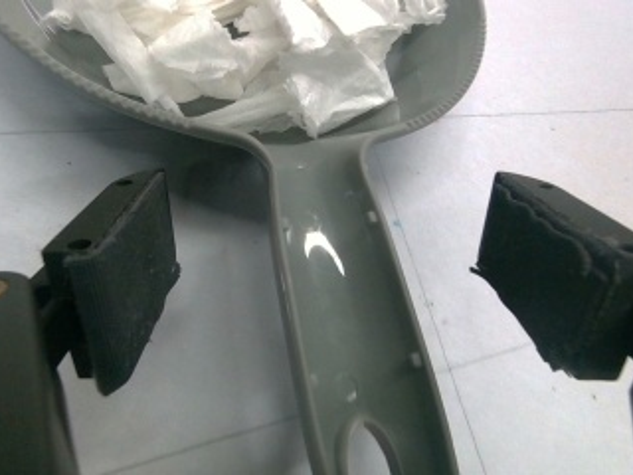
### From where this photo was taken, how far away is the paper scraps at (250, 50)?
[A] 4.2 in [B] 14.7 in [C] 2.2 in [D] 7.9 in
A

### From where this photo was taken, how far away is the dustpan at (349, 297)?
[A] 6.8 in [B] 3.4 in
B

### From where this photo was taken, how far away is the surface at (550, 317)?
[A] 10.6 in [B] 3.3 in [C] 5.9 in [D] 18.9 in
B

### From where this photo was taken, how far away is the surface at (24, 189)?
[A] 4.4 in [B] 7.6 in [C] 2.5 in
A

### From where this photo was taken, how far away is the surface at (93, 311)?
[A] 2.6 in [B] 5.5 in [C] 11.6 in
A

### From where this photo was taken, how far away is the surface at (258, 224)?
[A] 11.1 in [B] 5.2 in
B

